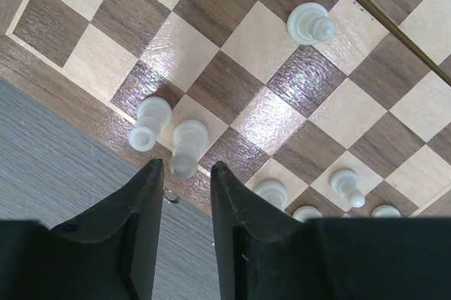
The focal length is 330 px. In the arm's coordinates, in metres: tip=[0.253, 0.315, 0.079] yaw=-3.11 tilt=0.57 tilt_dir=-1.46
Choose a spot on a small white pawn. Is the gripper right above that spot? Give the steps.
Small white pawn: at (153, 111)
Where the gripper would land: (185, 160)
Error right in the picture ~ -0.017 m
Error up in the picture ~ 0.018 m
Picture right, in the arm's axes = (cos(yaw), sin(yaw)) = (cos(-3.11), sin(-3.11)) = (-1.000, -0.032)
Picture up, in the arm's axes = (-sin(yaw), cos(yaw)) = (0.032, -1.000)
Move = error right * picture right + error up * picture up = -0.017 * (-1.000, -0.032) + 0.018 * (0.032, -1.000) = (0.018, -0.017) m
Target = tip + move = (0.253, 0.315) + (0.018, -0.017) = (0.271, 0.298) m
Length of the move = sqrt(0.018**2 + (-0.017)**2) = 0.025 m
Lined up (within 0.02 m)? 0.025 >= 0.02, so no
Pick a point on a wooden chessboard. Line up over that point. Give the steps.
Wooden chessboard: at (106, 30)
Where the gripper would land: (185, 160)
Error right in the picture ~ -0.042 m
Error up in the picture ~ 0.058 m
Picture right, in the arm's axes = (cos(yaw), sin(yaw)) = (cos(-3.11), sin(-3.11)) = (-1.000, -0.032)
Picture up, in the arm's axes = (-sin(yaw), cos(yaw)) = (0.032, -1.000)
Move = error right * picture right + error up * picture up = -0.042 * (-1.000, -0.032) + 0.058 * (0.032, -1.000) = (0.044, -0.057) m
Target = tip + move = (0.253, 0.315) + (0.044, -0.057) = (0.297, 0.258) m
Length of the move = sqrt(0.044**2 + (-0.057)**2) = 0.072 m
Already lined up (within 0.02 m)? 0.072 >= 0.02, so no
